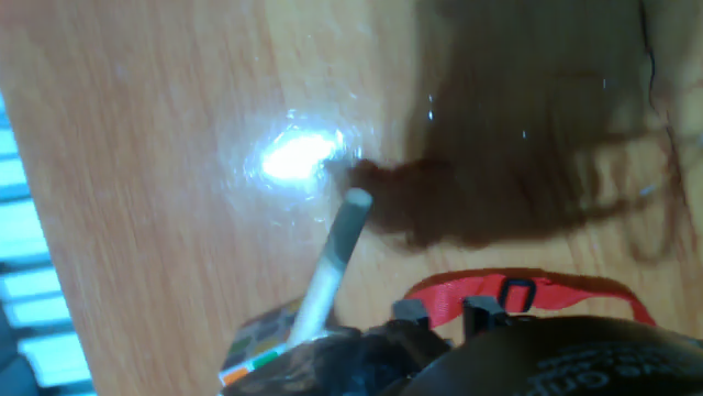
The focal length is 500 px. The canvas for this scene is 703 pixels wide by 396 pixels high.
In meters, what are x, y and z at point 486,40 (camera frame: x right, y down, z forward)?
(0.072, -0.091, 0.283)

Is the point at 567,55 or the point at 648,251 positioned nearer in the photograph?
the point at 567,55

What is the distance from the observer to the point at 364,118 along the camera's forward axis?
0.292m

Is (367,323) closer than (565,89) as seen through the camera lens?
No

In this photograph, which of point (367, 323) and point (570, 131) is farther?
point (367, 323)

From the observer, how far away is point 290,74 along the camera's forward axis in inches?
11.28

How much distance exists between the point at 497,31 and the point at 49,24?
0.251 metres

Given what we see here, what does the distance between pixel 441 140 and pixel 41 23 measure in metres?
0.236

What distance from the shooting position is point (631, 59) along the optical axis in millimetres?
286

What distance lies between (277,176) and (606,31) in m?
0.207

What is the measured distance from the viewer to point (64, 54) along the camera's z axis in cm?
28.3

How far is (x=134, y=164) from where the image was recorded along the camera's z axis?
298mm

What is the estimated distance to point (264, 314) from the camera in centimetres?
32.1

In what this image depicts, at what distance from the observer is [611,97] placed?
29.1 cm

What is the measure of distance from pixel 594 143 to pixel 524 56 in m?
0.067

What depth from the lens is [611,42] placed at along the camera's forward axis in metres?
0.283

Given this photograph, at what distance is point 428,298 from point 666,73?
0.626 feet

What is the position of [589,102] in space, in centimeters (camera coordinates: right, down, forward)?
(13.4, -5.7, 29.1)

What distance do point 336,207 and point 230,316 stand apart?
0.100 m

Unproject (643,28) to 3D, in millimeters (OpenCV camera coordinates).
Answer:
(161, -98, 282)

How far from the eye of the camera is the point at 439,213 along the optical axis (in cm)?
30.6
